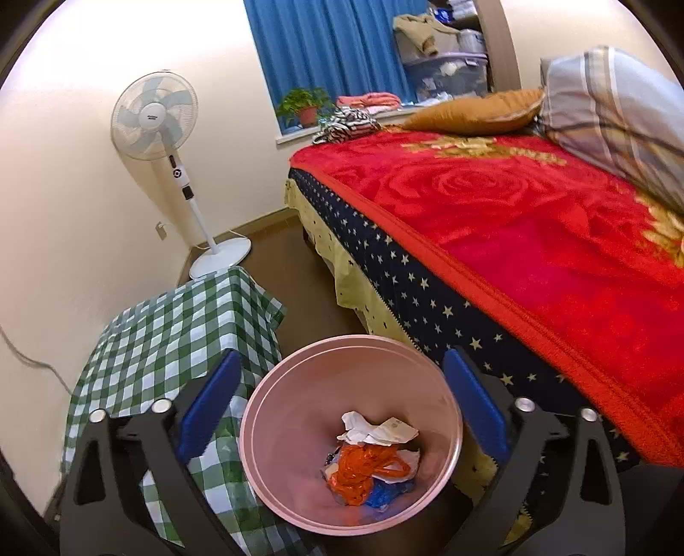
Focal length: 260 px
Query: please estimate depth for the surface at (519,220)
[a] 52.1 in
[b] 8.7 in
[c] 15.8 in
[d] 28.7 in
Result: b
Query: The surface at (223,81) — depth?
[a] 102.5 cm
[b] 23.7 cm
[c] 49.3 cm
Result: a
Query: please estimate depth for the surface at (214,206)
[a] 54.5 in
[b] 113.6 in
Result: a
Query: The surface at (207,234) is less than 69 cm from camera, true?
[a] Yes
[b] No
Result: b
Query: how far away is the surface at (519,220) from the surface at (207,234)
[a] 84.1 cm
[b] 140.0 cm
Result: b
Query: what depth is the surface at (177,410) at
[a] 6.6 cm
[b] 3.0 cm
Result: a
